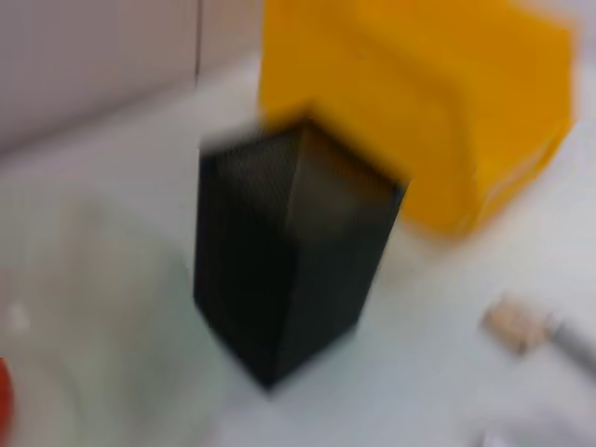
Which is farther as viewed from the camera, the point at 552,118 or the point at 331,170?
the point at 552,118

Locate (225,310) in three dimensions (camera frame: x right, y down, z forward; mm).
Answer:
(-35, 45, 300)

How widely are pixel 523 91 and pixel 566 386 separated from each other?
0.731 ft

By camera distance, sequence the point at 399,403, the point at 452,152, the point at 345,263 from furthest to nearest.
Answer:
the point at 452,152 → the point at 399,403 → the point at 345,263

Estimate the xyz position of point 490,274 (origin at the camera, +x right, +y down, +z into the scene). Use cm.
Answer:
(13.3, 3.2, 38.2)

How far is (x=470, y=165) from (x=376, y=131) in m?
0.075

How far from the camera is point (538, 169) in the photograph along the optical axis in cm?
42.9

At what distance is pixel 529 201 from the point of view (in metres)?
0.442

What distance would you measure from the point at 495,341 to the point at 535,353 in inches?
0.88

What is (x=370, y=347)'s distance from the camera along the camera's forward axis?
1.066 ft

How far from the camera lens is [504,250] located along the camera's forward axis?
40.0 cm

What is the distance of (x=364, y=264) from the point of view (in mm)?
283

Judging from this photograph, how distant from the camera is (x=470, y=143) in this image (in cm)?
33.9

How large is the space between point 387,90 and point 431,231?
100 millimetres

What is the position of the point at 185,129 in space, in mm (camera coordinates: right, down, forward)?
(-80, -73, 432)

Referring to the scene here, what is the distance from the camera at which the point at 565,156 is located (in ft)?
1.615

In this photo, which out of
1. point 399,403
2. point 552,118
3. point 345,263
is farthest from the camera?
point 552,118

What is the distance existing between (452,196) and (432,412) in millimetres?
139

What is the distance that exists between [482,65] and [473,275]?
176mm

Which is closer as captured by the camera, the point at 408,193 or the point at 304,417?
the point at 304,417

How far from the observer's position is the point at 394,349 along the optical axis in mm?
327

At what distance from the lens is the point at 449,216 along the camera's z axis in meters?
0.378

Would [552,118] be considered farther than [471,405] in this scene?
Yes
